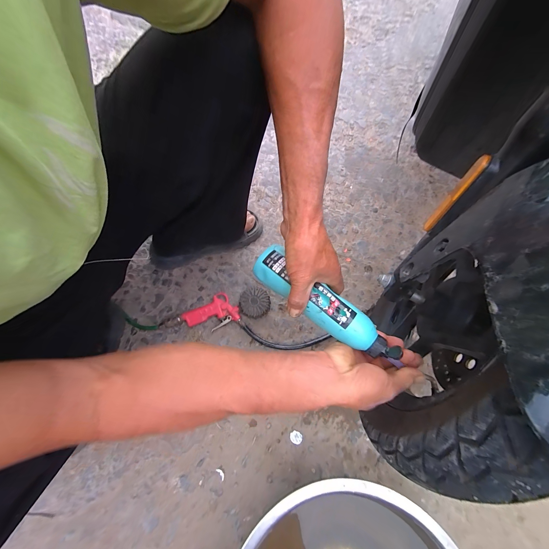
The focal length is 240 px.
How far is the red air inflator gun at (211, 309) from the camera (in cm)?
54.4
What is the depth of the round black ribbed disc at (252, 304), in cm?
55.2
